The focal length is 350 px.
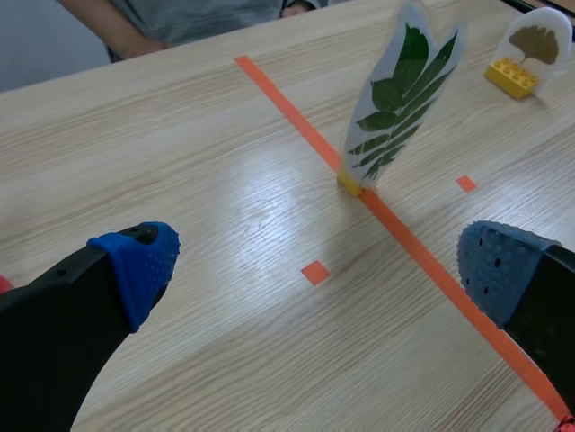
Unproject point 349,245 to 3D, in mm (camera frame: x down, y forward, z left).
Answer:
(21, 344, -57)

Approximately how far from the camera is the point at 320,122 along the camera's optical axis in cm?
42.9

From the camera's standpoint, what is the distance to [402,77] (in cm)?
24.7

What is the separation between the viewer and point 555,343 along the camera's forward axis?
0.078 m

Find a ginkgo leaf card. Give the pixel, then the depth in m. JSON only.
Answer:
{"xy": [541, 33], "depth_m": 0.447}

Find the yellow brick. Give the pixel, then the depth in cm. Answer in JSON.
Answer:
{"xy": [511, 76], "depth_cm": 48.0}

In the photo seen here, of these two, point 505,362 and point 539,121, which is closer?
point 505,362

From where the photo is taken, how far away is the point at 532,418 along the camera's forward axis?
0.909 ft

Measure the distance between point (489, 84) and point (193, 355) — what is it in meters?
0.519

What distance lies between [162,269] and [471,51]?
60.6 centimetres

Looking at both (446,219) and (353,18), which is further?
(353,18)

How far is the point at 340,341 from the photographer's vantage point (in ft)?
0.970

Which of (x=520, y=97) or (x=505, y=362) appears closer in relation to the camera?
(x=505, y=362)

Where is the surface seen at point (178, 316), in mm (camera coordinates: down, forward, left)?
(78, 295, 94)

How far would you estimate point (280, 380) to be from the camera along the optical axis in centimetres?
27.6

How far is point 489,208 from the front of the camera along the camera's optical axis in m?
0.383

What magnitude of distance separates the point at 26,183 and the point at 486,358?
46.1 centimetres

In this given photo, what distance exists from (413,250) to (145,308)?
29.9cm

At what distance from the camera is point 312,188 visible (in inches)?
14.80
